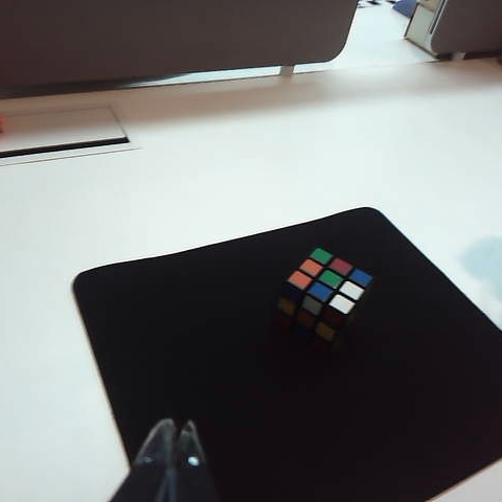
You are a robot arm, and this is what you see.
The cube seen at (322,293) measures 6.0cm across.
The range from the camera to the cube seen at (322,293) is 38.9cm.
